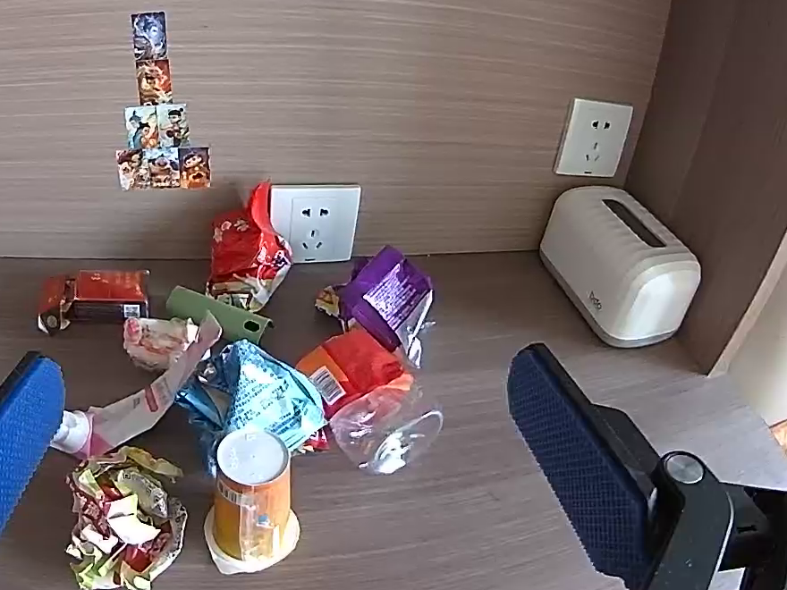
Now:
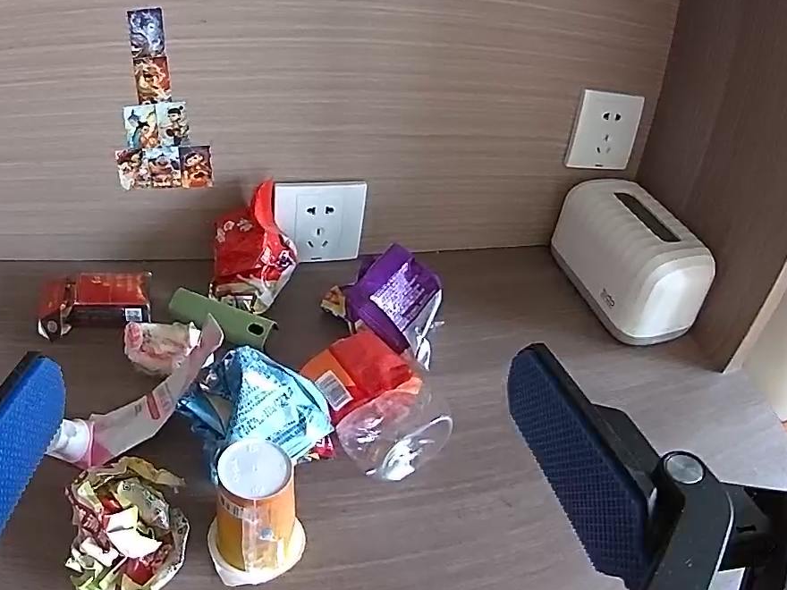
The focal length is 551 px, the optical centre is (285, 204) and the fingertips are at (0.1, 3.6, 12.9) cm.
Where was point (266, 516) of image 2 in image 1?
[264, 503]
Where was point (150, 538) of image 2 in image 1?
[149, 525]
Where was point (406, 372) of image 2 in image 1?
[397, 369]
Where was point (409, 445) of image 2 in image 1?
[400, 439]
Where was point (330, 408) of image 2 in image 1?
[324, 403]
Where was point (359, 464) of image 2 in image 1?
[351, 457]
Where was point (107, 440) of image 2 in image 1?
[106, 432]
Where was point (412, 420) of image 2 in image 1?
[404, 415]
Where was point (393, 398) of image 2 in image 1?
[384, 394]
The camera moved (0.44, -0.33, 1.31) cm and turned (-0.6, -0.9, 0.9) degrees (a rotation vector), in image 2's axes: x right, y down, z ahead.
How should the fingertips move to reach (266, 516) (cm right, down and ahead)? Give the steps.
Match in image 1: (264, 503)
Lens distortion: too large to triangulate
Depth by eye: about 23.6 cm
Right of the camera: about -0.9 cm
Down from the camera: about 15.1 cm
From the fingertips = (right, down, depth) - fingertips = (-0.9, 15.1, 23.6) - (0.1, 3.6, 12.9) = (-1.0, 11.5, 10.7) cm
Between the fingers? no
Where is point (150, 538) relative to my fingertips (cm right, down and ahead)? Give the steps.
Match in image 1: (149, 525)
Lens distortion: too large to triangulate
Depth by eye: about 24.7 cm
Right of the camera: about -7.2 cm
Down from the camera: about 17.8 cm
From the fingertips = (right, down, depth) - fingertips = (-7.2, 17.8, 24.7) - (0.1, 3.6, 12.9) = (-7.3, 14.2, 11.8) cm
Between the fingers? no
